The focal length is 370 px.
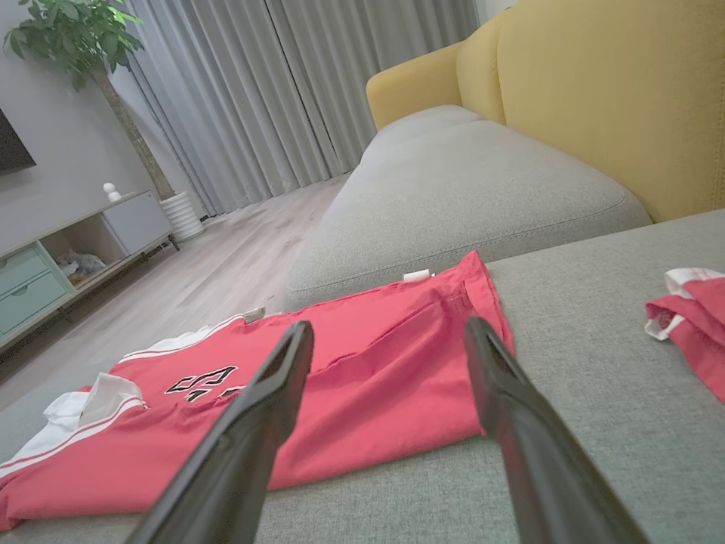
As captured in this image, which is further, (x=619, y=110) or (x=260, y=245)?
(x=260, y=245)

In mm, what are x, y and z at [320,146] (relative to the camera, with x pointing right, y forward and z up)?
(-385, 3591, 1157)

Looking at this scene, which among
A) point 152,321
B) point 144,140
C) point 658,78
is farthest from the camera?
point 144,140

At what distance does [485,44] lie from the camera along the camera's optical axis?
1428 mm

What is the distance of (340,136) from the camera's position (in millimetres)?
3537

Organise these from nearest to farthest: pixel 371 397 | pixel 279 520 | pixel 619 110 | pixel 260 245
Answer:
pixel 279 520, pixel 371 397, pixel 619 110, pixel 260 245

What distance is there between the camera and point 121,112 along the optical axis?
9.712ft

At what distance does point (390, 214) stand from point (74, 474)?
51.7 cm

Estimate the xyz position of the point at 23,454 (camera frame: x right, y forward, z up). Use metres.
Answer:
(-0.285, 0.305, -0.153)

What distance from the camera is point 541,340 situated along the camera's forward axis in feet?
0.723

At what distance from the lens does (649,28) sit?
0.439 metres

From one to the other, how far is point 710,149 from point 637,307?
1.066ft

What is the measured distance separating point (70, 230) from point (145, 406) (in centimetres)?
276.8

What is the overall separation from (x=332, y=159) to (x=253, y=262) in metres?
1.931

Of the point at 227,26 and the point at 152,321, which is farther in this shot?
the point at 227,26

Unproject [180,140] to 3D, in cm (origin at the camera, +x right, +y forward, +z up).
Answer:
(-171.9, 369.8, 124.0)

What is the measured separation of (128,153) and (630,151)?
3.610m

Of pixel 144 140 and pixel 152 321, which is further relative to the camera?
pixel 144 140

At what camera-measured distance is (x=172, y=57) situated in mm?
3414

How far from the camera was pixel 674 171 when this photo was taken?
44.7cm

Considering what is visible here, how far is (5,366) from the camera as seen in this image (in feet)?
6.206

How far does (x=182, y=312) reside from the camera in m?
1.699

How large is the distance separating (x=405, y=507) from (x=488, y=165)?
26.51 inches
